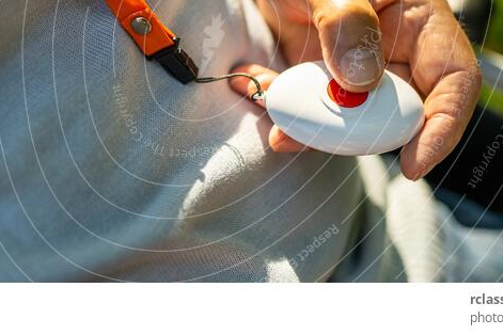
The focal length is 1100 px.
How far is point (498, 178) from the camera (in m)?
0.484
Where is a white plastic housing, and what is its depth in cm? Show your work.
Position in the image: (344, 123)
Edges: (265, 99), (421, 125)
Apparent size = sqrt((421 - 265)^2 + (125 - 99)^2) = 158 px
Real size: about 5.8 cm
Distance from the camera = focal length * real size / apparent size = 1100 * 5.8 / 158 = 40.4 cm
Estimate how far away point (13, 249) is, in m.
0.402
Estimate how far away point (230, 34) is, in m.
0.434
